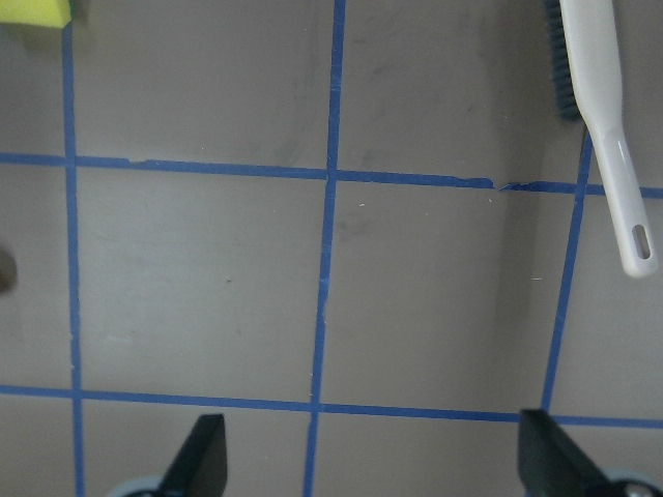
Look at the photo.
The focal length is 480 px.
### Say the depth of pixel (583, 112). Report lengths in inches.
13.8 inches

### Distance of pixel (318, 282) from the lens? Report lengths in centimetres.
43.9 centimetres

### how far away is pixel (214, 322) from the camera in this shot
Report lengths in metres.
0.452 metres

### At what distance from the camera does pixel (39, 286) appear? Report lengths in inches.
17.7 inches

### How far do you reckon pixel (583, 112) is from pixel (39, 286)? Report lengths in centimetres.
48.8 centimetres

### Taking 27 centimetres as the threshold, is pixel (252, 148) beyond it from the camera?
yep

